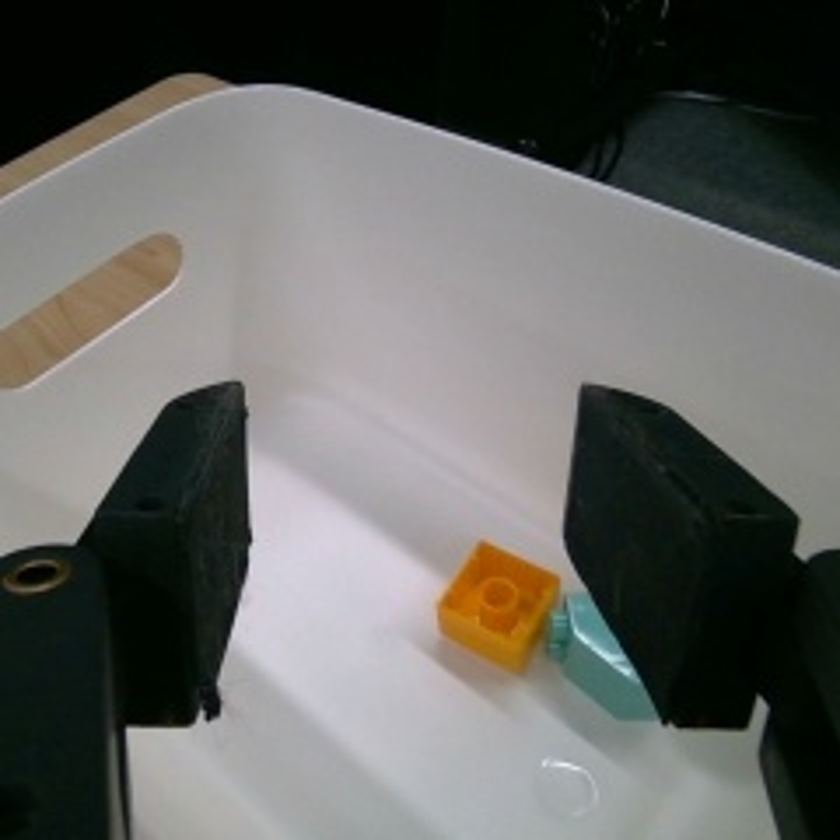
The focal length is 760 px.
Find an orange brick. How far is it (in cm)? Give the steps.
Position in the image: (498, 607)
Endpoints: (451, 582), (545, 629)
Span in the image = √((545 − 451)² + (629 − 582)²) = 105 px
Physical span ≈ 3.6 cm
Distance from the camera = focal length × physical span ÷ span in the image = 760 × 3.6 ÷ 105 = 26.1 cm
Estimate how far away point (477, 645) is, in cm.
26.5
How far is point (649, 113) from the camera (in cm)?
175.4
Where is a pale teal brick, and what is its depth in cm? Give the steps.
Position in the image: (596, 663)
Endpoints: (557, 604), (628, 720)
Span in the image = √((628 − 557)² + (720 − 604)²) = 136 px
Physical span ≈ 4.4 cm
Distance from the camera = focal length × physical span ÷ span in the image = 760 × 4.4 ÷ 136 = 24.6 cm
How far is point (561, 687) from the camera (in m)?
0.259
